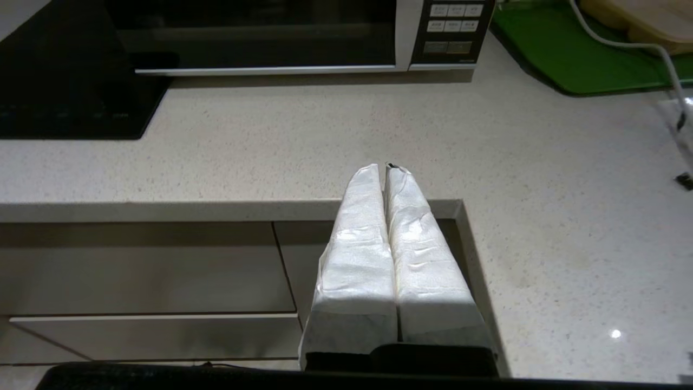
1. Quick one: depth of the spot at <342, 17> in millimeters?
429 millimetres
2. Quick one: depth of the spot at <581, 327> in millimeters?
290 millimetres
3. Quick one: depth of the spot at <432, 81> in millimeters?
485 millimetres
